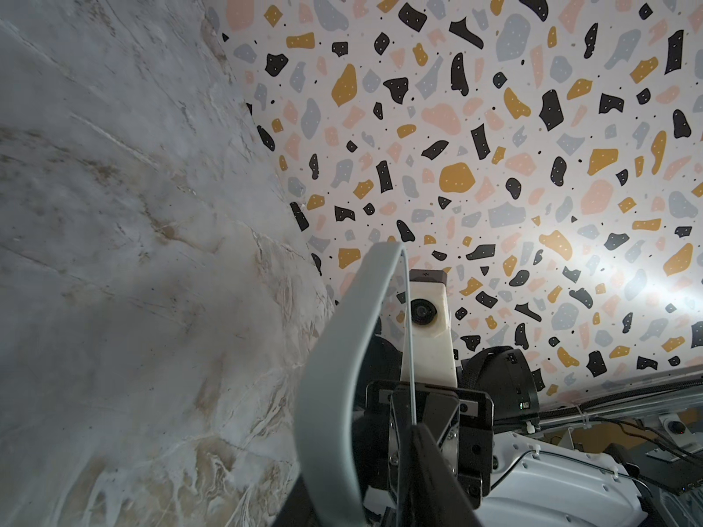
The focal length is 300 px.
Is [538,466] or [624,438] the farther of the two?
[624,438]

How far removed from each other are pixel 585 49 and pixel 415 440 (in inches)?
25.19

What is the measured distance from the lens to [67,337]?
0.645 ft

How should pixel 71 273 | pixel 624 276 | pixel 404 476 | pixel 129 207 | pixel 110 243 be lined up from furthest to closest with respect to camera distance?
1. pixel 624 276
2. pixel 129 207
3. pixel 110 243
4. pixel 71 273
5. pixel 404 476

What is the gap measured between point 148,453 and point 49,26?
309 millimetres

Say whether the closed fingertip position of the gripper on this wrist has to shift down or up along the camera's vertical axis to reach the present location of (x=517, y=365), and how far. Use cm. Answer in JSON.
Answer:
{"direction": "down", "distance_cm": 3.6}

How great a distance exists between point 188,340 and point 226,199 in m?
0.173

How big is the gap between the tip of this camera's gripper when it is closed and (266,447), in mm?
274

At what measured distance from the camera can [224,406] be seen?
283 mm

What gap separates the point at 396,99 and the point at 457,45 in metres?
0.122

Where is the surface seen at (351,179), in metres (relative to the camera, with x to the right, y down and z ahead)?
(0.002, -0.150, 0.577)

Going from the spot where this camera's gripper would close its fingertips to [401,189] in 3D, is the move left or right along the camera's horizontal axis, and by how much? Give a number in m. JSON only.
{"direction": "right", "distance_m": 0.091}

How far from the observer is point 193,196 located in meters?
0.332

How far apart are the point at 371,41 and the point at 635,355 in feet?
2.562

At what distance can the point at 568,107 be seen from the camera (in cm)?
48.6

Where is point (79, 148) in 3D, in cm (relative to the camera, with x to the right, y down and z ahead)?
(-20.2, -8.0, 24.2)

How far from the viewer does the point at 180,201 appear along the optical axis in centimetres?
31.5

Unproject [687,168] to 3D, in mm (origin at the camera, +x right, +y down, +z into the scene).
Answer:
(597, -159, 483)

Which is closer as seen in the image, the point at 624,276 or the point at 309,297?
the point at 309,297

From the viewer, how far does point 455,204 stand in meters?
0.560

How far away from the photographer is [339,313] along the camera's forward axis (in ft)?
0.235

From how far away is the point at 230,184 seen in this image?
0.397 meters

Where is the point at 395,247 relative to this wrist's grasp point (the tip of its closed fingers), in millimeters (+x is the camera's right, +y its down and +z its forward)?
(7, -58, 1)

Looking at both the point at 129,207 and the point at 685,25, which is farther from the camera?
the point at 685,25

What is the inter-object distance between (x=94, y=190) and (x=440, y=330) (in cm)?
27.3

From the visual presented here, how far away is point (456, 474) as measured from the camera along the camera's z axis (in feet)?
0.591

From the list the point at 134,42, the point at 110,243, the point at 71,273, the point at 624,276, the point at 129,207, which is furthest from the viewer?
the point at 624,276
